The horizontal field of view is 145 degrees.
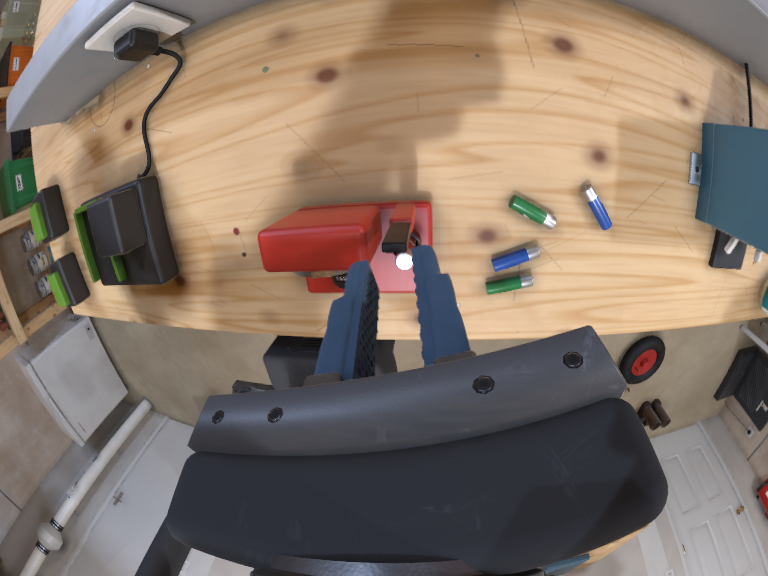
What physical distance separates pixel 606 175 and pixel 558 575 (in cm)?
185.5

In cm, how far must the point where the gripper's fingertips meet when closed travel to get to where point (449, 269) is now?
15.9

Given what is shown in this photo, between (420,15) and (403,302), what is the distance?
291 mm

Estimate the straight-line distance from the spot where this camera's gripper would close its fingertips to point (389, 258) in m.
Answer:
0.130

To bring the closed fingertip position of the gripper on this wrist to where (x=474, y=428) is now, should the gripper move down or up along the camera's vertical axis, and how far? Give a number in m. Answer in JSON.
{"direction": "down", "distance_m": 0.036}

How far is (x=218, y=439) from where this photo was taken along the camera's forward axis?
65mm

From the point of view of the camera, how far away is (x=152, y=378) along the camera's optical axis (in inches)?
78.58

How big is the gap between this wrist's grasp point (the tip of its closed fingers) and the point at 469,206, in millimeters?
154

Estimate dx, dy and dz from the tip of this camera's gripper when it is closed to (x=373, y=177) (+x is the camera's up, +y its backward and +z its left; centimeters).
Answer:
(9.4, -11.7, 1.5)

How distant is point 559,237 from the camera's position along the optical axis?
0.269m

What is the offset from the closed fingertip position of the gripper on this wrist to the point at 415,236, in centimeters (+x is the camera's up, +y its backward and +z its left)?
(3.4, -9.8, -2.1)

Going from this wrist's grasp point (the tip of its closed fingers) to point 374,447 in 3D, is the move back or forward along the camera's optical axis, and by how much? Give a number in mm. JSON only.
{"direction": "back", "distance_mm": 99}

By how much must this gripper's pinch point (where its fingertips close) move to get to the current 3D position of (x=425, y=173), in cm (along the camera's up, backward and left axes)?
(9.5, -10.9, -3.3)

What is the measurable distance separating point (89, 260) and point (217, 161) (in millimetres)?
285

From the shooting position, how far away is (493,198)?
0.264 m

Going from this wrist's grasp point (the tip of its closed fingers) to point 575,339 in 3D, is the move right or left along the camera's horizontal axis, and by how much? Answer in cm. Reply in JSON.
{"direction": "right", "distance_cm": 3.8}

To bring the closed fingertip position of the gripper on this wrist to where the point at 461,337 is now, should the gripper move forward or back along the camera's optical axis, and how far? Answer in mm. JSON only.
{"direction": "back", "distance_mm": 65}

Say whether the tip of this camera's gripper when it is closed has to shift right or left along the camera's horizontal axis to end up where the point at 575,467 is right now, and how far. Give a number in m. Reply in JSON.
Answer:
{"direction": "right", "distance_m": 0.027}

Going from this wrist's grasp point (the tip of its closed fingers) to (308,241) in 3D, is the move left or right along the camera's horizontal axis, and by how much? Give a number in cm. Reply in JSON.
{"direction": "left", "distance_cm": 5.8}

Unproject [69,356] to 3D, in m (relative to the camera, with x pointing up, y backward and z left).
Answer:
(-0.578, -1.532, 2.655)
